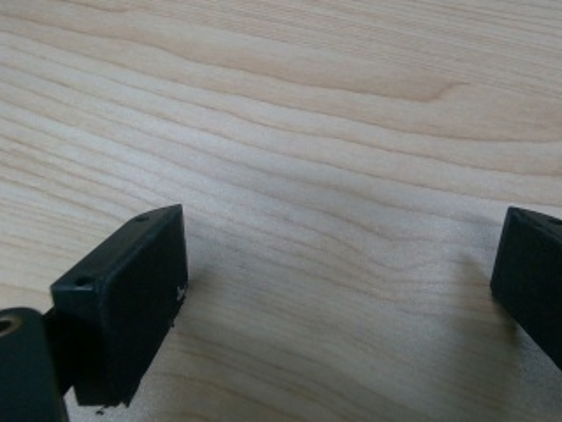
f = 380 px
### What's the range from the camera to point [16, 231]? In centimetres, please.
~11.5 centimetres

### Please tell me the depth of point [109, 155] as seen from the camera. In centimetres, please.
~12.5 centimetres

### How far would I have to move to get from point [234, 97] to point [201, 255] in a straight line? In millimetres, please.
~58 millimetres

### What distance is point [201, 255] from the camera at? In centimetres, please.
~10.8 centimetres

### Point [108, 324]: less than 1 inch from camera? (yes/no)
no

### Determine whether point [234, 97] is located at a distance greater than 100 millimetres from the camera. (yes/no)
yes

